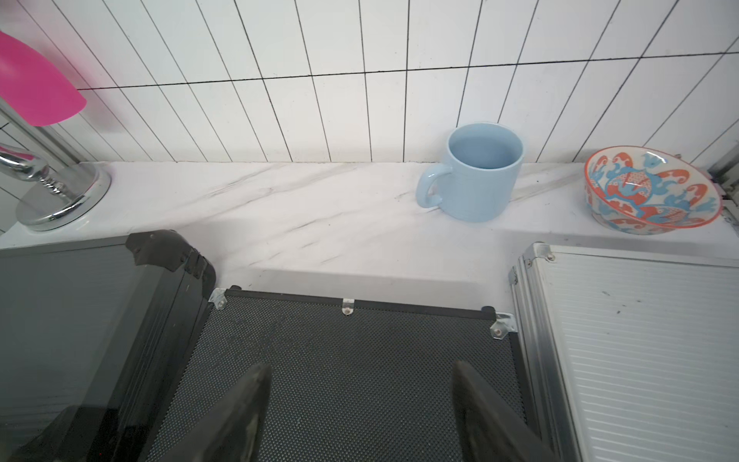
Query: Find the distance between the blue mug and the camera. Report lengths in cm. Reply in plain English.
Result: About 30.5 cm from the camera.
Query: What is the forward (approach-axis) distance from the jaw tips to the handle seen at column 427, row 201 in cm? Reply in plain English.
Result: 27.5 cm along the approach axis.
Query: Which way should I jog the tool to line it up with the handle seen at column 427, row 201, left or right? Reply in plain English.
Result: I'm going with right.
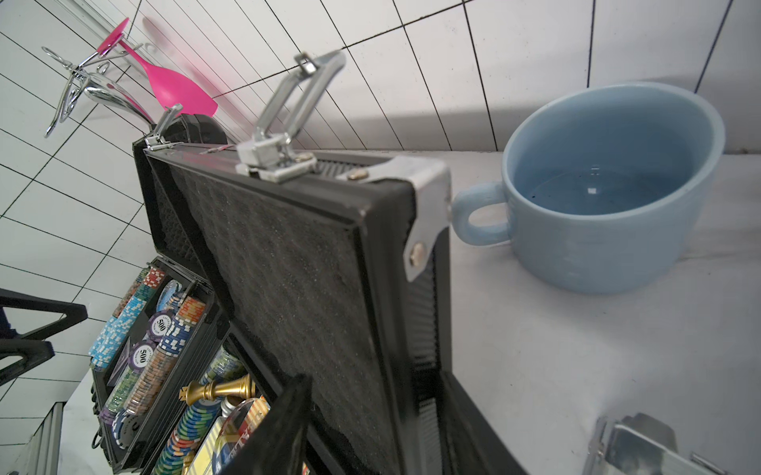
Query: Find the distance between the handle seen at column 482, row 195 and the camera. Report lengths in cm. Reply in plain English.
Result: About 18.2 cm from the camera.
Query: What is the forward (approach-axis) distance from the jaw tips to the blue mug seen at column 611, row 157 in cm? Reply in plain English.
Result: 12.2 cm along the approach axis.
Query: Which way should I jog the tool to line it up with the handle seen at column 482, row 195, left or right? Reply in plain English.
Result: I'm going with right.
